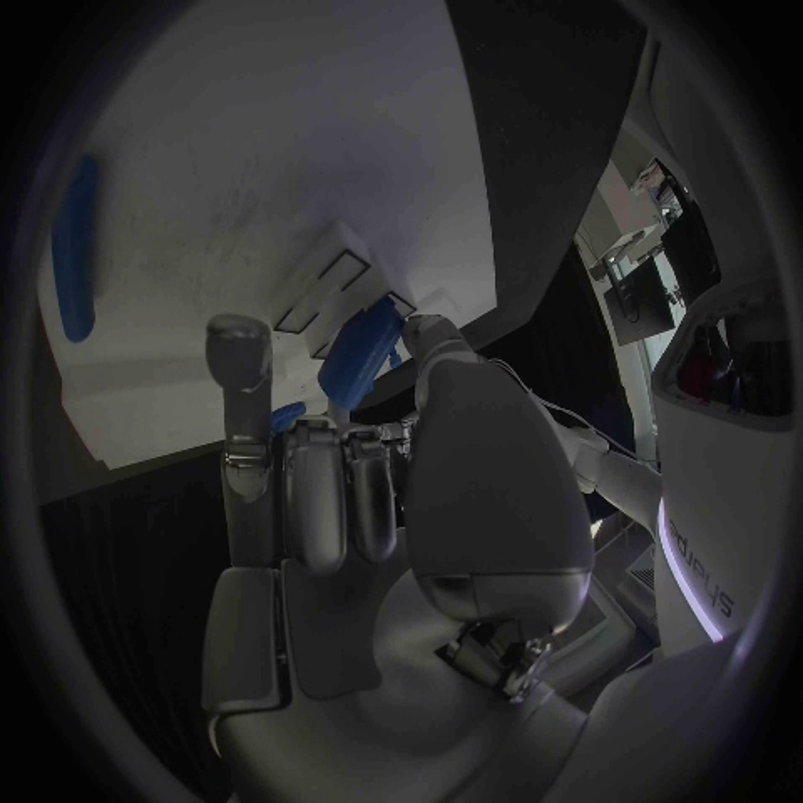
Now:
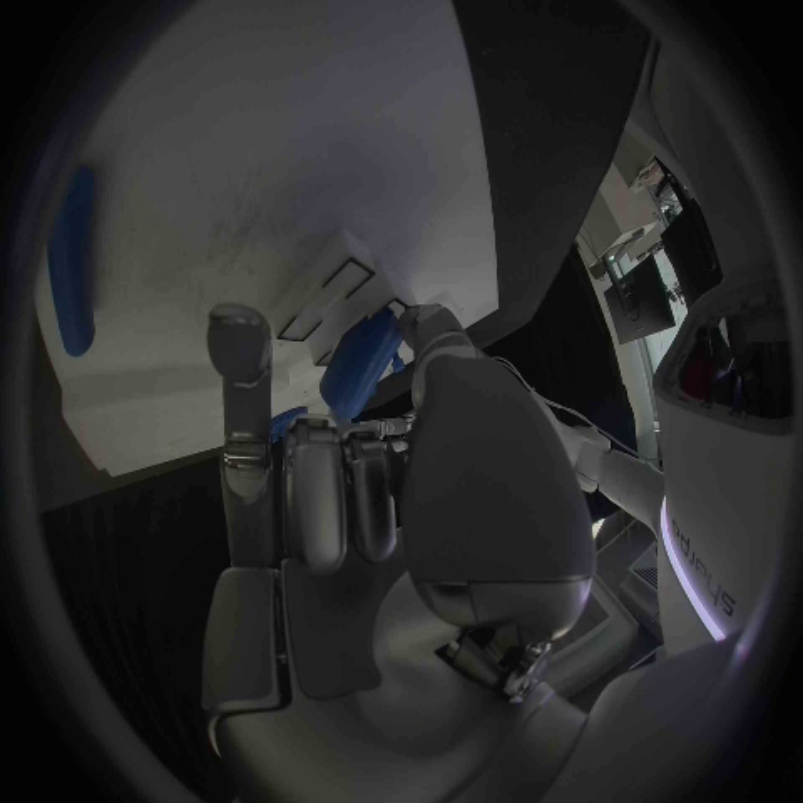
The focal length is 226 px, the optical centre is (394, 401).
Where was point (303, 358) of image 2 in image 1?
[300, 351]
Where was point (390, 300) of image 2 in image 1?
[386, 293]
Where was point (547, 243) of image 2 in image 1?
[545, 241]
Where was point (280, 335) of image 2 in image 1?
[276, 327]
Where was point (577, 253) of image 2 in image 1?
[577, 254]
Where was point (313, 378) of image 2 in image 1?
[311, 372]
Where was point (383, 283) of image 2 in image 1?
[380, 276]
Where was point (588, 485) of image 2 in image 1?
[586, 487]
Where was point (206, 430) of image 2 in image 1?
[204, 423]
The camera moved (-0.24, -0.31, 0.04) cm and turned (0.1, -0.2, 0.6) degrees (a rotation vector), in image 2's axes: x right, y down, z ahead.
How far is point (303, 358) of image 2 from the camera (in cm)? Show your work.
Match in image 1: (300, 351)
Lens distortion: small
Corrected for the turn = (300, 351) rotated by (-0.1, 0.2, -0.6) degrees = (300, 352)
Parallax in y = 352 - 358 = -6 px, too small to triangulate
Depth by eye ~ 17.5 cm
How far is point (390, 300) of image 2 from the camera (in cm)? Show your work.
Match in image 1: (386, 293)
Lens distortion: too large to triangulate
Depth by eye ~ 11.7 cm
